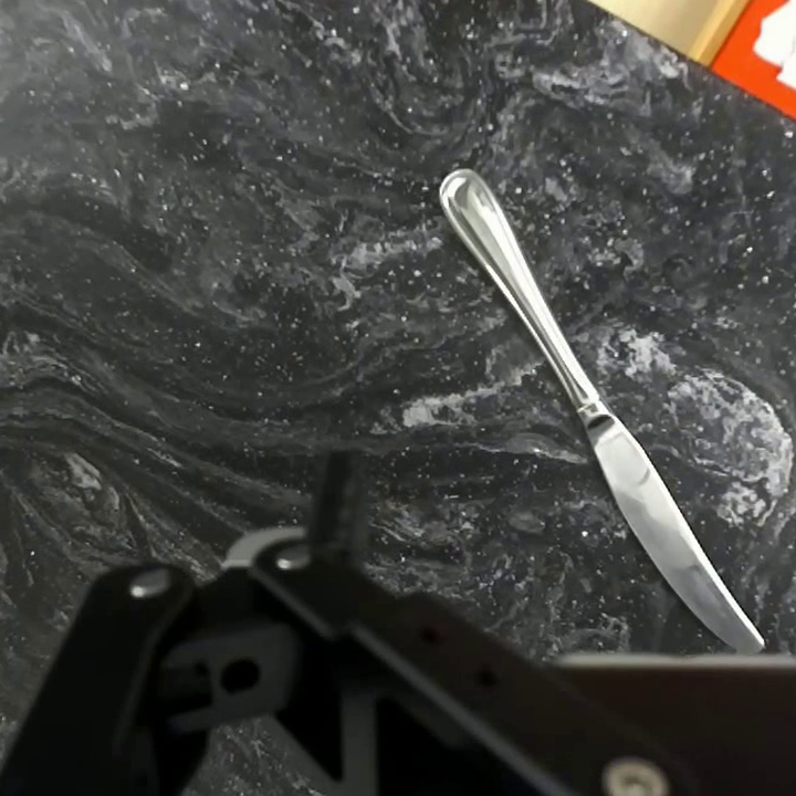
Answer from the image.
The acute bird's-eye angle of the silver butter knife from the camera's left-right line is 57 degrees.
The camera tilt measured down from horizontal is 69 degrees.
